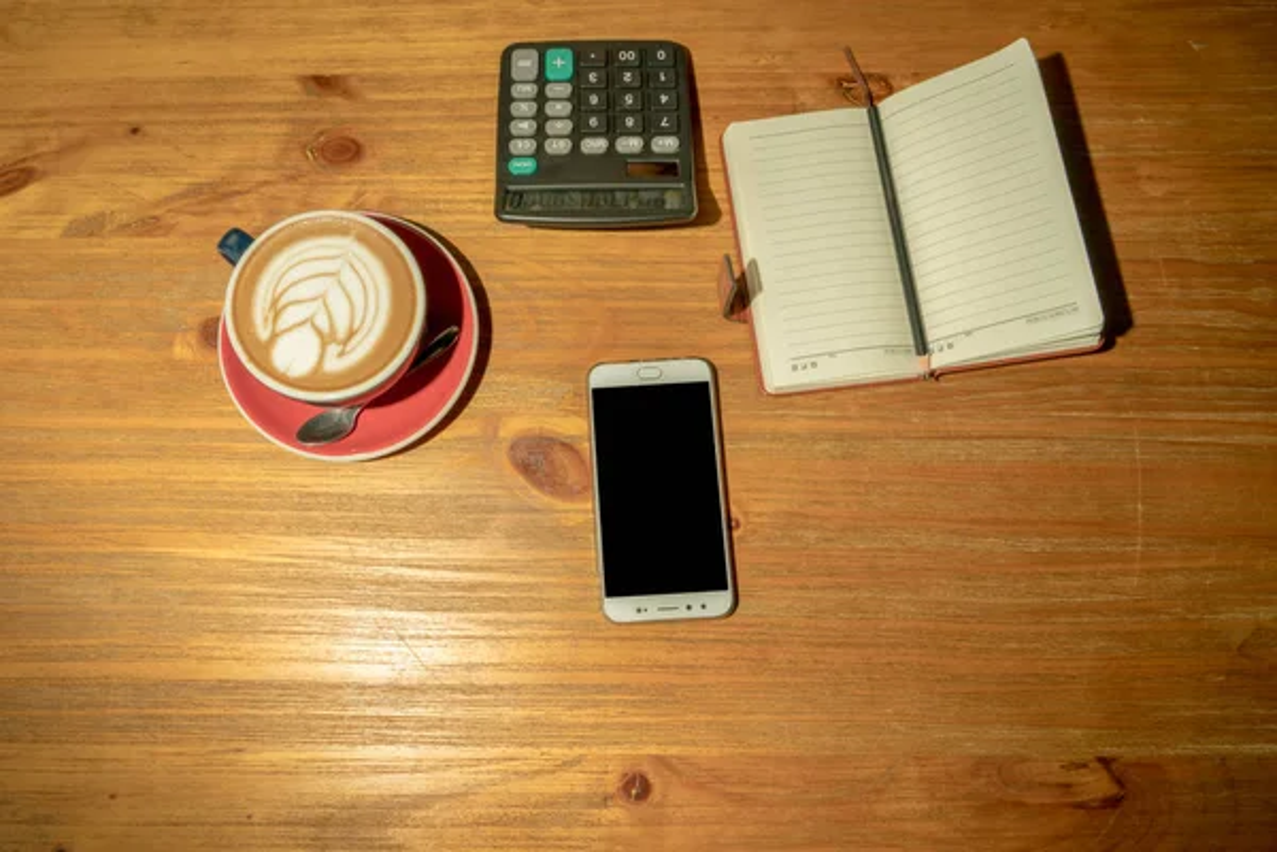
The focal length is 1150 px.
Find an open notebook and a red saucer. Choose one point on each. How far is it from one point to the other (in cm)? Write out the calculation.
Open notebook: pixel (941, 250), depth: about 66.9 cm
Red saucer: pixel (396, 401), depth: about 66.4 cm
Offset in the image plane: about 32.8 cm
Depth offset = 66.9 - 66.4 = 0.5 cm
Straight-line distance = sqrt(offset in the image plane^2 + depth offset^2) = sqrt(32.8^2 + 0.5^2) = 32.8 cm
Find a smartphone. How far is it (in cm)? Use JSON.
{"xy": [660, 490], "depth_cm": 67.0}
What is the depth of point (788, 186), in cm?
68.5
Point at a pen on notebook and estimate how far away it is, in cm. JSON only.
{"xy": [890, 207], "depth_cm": 68.3}
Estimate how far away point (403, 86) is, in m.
0.721
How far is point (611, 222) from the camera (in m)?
0.683
